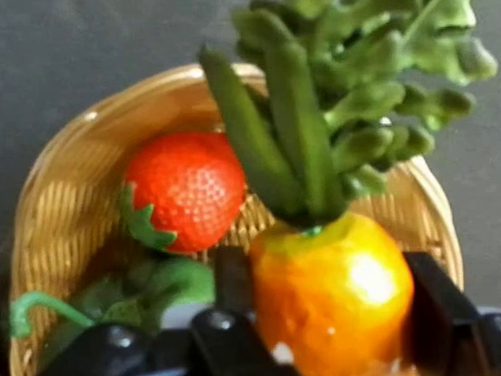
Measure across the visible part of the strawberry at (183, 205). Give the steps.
Actual span ~ 4.2 cm
Edges: (183, 132), (183, 254)
Span in pixels = 254 - 132 = 122 px
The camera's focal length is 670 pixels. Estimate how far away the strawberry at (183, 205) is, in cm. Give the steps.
Distance from the camera = focal length * actual span / span in pixels = 670 * 4.2 / 122 = 23.1 cm
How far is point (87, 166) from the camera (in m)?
0.235
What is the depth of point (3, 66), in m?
0.256
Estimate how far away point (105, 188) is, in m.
0.256
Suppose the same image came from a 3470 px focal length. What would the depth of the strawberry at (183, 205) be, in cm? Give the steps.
Distance from the camera = focal length * actual span / span in pixels = 3470 * 4.2 / 122 = 119.5 cm
